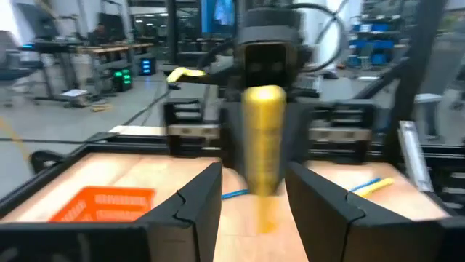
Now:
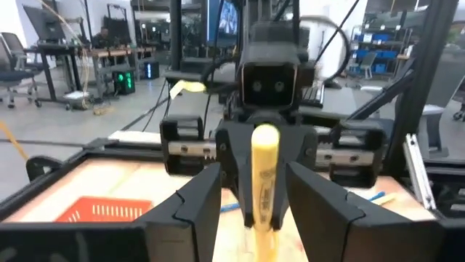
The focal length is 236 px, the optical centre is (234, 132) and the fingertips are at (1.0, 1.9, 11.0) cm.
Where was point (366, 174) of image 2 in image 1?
[359, 153]
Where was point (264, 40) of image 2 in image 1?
[260, 22]
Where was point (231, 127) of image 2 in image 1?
[231, 106]
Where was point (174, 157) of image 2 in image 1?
[175, 139]
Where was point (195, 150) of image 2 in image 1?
[196, 131]
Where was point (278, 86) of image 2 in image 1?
[276, 66]
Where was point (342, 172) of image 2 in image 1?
[338, 151]
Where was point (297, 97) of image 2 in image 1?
[294, 78]
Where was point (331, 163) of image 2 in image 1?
[328, 141]
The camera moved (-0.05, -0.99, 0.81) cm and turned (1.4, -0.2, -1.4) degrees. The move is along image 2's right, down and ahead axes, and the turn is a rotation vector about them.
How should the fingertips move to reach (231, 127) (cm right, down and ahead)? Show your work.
Same point in image 1: (231, 106)
Lens distortion: small, but there's too little parallax to triangulate reliably
Depth by eye ~ 18.6 cm
Right of the camera = (x - centre x) * depth / focal length = (231 - 234) * 18.6 / 236 = -0.2 cm
Down from the camera = (y - centre y) * depth / focal length = (127 - 132) * 18.6 / 236 = -0.4 cm
From the fingertips = (right, down, depth) - fingertips = (-0.2, -0.4, 18.6) - (1.0, 1.9, 11.0) = (-1.2, -2.3, 7.6) cm
Would closing now pinch that exact spot? no
